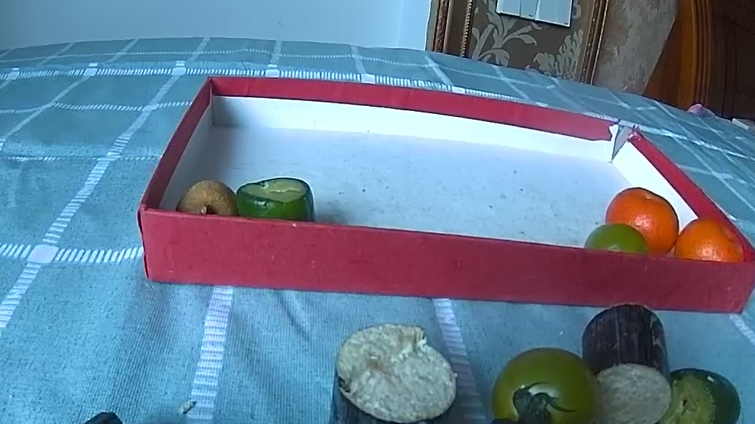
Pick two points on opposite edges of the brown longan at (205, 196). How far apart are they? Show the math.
Physical span: about 2.2 cm
Edges: (182, 195), (235, 199)
Span in the image = sqrt((235 - 182)^2 + (199 - 195)^2) = 53 px
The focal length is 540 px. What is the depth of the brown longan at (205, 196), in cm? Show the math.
Distance from the camera = focal length * physical span / span in the image = 540 * 2.2 / 53 = 22.4 cm
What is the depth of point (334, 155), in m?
0.320
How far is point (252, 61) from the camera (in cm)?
52.3
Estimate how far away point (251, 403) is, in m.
0.170
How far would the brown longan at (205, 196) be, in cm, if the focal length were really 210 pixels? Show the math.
Distance from the camera = focal length * physical span / span in the image = 210 * 2.2 / 53 = 8.7 cm
